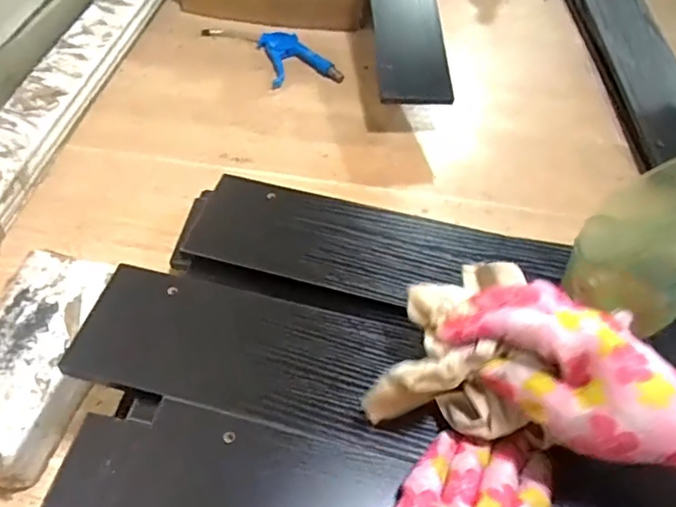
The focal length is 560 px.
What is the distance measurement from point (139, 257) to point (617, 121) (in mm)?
687

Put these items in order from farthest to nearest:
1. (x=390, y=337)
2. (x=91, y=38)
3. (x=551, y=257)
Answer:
(x=91, y=38)
(x=551, y=257)
(x=390, y=337)

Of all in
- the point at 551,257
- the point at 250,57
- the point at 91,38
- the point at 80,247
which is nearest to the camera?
the point at 551,257

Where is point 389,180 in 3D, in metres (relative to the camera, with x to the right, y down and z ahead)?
(0.066, -0.095, 0.736)

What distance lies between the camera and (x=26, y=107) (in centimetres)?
69.5

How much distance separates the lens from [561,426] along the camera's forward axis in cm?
30.6

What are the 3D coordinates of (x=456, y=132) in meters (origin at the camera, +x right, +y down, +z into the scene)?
(0.174, -0.178, 0.841)

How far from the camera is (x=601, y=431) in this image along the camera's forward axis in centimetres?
29.7

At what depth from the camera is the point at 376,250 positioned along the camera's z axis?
477 millimetres

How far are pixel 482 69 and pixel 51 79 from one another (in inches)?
25.70

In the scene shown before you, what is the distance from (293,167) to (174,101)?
0.683 ft

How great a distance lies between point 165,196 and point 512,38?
2.160 ft

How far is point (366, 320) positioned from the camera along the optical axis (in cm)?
43.0

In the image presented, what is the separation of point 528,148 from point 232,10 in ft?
1.751

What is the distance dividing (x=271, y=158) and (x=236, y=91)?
0.145 meters

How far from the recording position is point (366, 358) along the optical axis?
1.351 ft

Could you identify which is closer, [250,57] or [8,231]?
[8,231]

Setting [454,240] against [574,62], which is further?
[574,62]

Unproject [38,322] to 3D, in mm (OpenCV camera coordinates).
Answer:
(-275, 64, 500)

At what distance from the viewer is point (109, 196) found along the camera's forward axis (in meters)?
0.688

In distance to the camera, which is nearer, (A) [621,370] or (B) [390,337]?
(A) [621,370]

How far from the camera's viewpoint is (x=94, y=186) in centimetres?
69.2

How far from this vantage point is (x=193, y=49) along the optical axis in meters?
0.881
